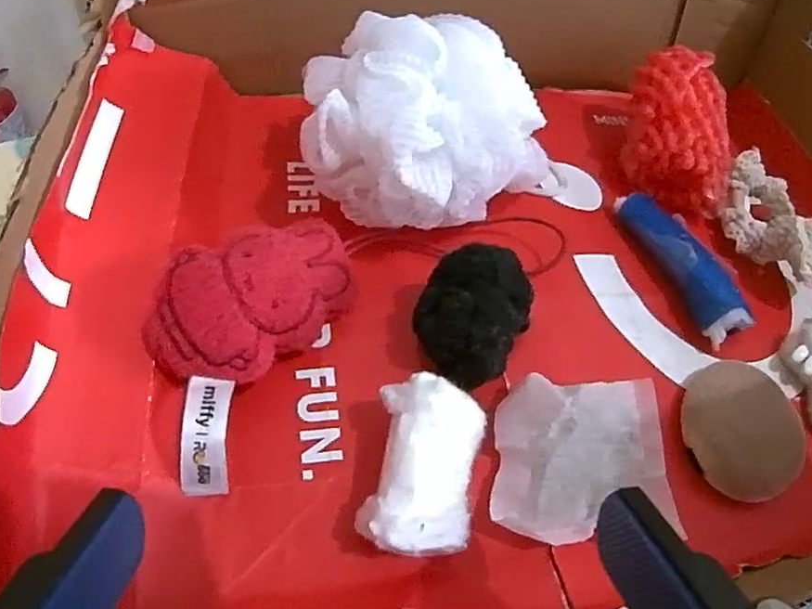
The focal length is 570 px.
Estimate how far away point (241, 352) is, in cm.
16.3
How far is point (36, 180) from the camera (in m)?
0.15
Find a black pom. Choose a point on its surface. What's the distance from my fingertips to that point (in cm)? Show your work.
Where the fingertips would meet: pixel (366, 481), depth ≈ 13.1 cm
Black pom: pixel (472, 311), depth ≈ 16.7 cm
Forward = object depth − fingertip depth = 16.7 − 13.1 = 3.6 cm
Right of the fingertips ≈ 3.1 cm
Down from the fingertips ≈ -4.1 cm
Total distance = √(forward² + right² + down²) = √(3.6² + 3.1² + (-4.1)²) = 6.3 cm
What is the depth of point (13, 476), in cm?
12.0
